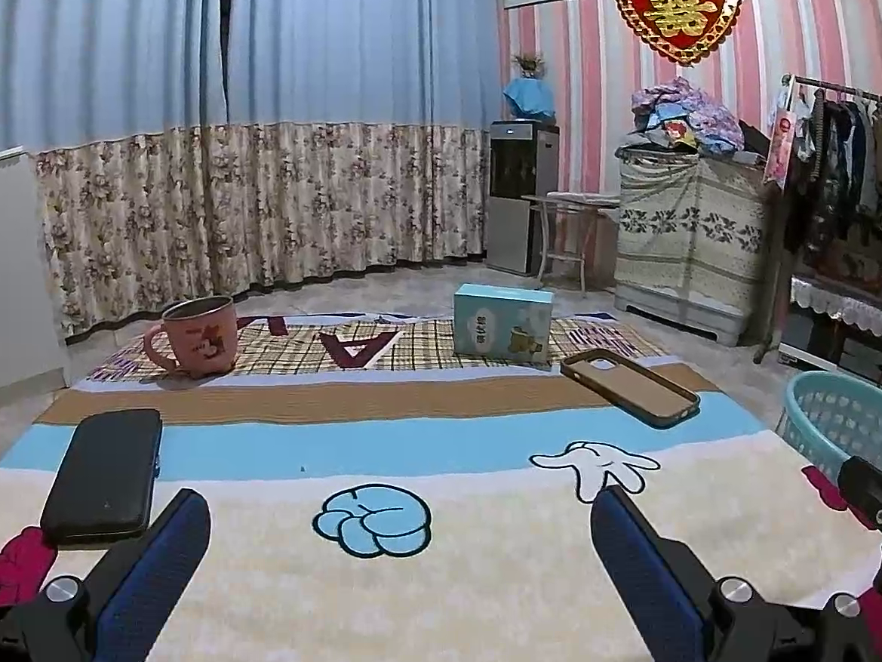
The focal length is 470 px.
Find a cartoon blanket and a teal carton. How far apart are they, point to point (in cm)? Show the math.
Cartoon blanket: at (404, 660), depth ~ 18.4 cm
Teal carton: at (496, 323), depth ~ 50.5 cm
Gap in the image plane ~ 20.9 cm
Depth gap = 50.5 - 18.4 = 32.1 cm
Distance = sqrt(gap in the image plane**2 + depth gap**2) = sqrt(20.9**2 + 32.1**2) = 38.3 cm
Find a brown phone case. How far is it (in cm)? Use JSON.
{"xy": [630, 384], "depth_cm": 43.5}
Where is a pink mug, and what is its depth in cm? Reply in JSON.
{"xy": [202, 327], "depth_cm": 44.3}
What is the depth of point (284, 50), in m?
2.097
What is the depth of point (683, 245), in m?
1.897
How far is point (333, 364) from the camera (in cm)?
50.2
